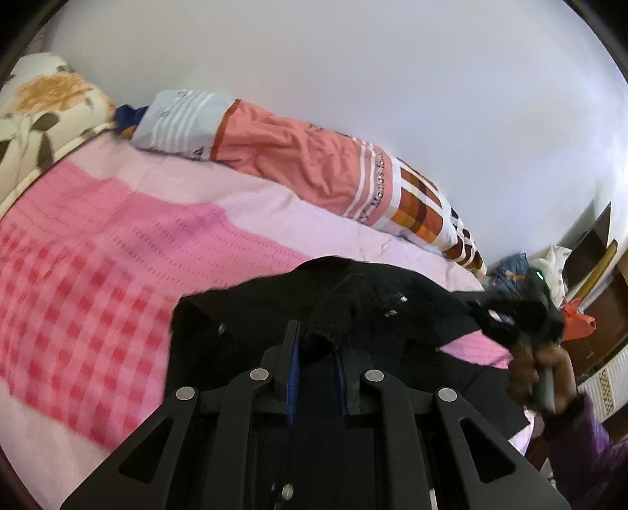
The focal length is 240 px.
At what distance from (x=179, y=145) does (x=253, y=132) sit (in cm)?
12.7

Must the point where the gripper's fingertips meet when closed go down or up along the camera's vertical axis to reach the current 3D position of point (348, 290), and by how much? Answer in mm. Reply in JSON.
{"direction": "up", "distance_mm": 21}

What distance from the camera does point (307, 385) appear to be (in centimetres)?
13.0

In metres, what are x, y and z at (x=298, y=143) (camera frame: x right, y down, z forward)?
(-0.029, -0.213, 0.383)

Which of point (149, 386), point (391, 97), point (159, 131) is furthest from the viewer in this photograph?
point (391, 97)

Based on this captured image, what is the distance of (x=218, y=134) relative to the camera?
325 millimetres

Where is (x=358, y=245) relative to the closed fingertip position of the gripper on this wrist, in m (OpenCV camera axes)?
(0.078, -0.071, 0.297)

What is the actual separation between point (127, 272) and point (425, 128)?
649 mm

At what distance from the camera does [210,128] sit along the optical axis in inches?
12.50

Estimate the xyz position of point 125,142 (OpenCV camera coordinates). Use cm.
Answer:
(-32.4, -21.1, 27.6)

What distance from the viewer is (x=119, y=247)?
6.80 inches

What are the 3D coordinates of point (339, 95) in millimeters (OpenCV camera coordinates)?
(54, -368, 427)

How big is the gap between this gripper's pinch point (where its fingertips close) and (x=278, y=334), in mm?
25

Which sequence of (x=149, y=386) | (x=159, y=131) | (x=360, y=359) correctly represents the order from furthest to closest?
(x=159, y=131) → (x=149, y=386) → (x=360, y=359)

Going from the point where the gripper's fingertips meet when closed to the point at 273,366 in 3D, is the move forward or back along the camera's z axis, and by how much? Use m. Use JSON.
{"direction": "back", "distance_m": 0.050}

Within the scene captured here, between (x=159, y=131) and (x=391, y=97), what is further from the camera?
(x=391, y=97)

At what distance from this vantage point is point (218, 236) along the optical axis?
0.277 metres

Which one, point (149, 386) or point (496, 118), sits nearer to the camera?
point (149, 386)

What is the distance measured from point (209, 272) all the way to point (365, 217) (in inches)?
13.16

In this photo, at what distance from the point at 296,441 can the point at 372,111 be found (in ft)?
1.924

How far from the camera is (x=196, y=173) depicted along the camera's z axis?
0.330 m

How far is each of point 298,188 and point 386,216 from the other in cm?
19.0

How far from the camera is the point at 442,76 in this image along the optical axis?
0.377m

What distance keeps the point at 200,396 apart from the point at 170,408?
0.013 m

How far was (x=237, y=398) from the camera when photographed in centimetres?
6.2

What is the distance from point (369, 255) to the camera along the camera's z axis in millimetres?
427

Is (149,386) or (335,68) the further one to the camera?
(335,68)
